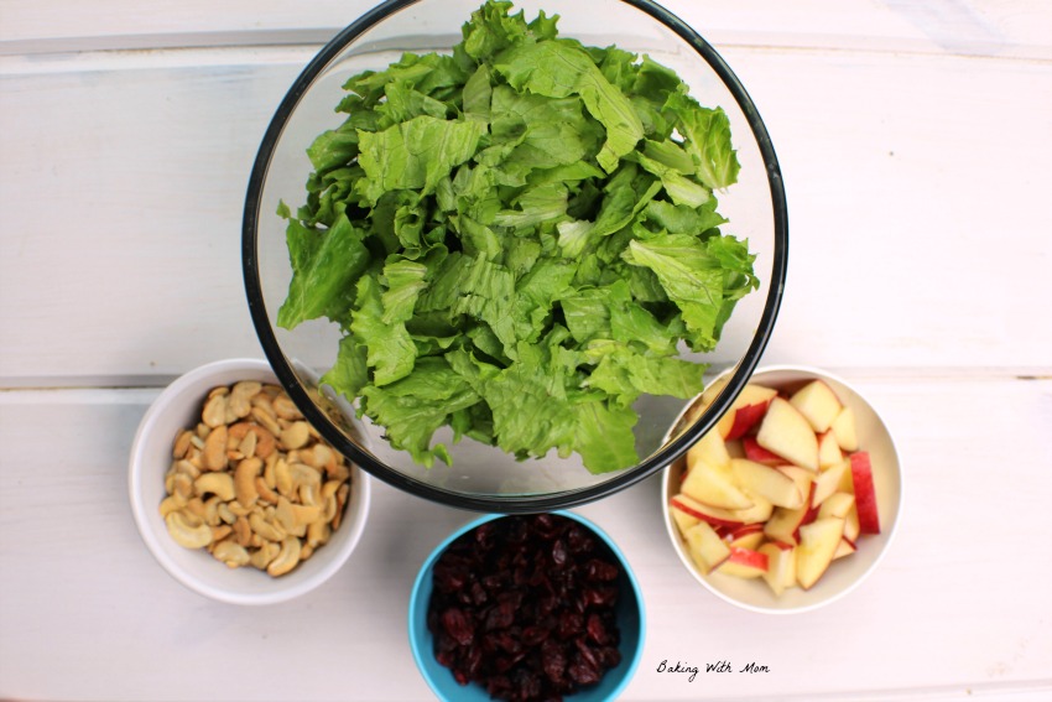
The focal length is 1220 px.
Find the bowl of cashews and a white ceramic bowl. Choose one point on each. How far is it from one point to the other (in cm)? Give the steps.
Bowl of cashews: at (243, 488), depth ≈ 65.6 cm
White ceramic bowl: at (202, 562), depth ≈ 65.4 cm
Offset across the image ≈ 4.5 cm
Depth offset = 65.6 − 65.4 = 0.2 cm
Total distance = √(offset across the image² + depth offset²) = √(4.5² + 0.2²) = 4.5 cm
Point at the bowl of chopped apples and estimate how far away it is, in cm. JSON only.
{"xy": [784, 490], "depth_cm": 64.9}
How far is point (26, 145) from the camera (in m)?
0.689
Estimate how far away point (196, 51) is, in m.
0.684
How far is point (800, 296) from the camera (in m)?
0.692
